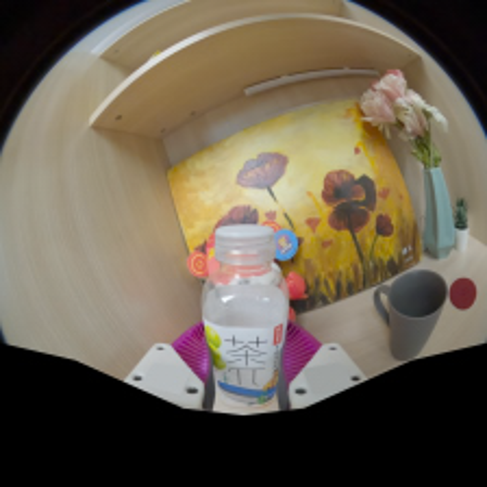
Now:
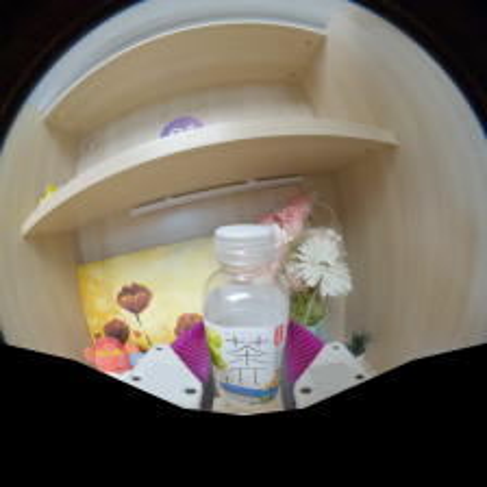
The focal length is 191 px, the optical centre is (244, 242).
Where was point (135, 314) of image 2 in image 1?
[267, 188]
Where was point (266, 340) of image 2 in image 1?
moved
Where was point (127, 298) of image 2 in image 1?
[253, 173]
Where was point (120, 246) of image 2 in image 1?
[229, 132]
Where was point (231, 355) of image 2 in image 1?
moved
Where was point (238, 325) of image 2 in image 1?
moved
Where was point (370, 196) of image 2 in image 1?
out of view
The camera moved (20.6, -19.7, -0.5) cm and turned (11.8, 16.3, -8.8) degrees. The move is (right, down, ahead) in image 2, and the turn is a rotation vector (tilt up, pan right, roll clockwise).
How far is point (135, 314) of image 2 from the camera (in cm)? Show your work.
Same point in image 1: (267, 188)
Lens distortion: too large to triangulate
Depth by eye ≈ 37.0 cm
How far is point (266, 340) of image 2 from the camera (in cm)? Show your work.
Same point in image 1: it moved, so can't triangulate
Depth by eye ≈ 9.8 cm
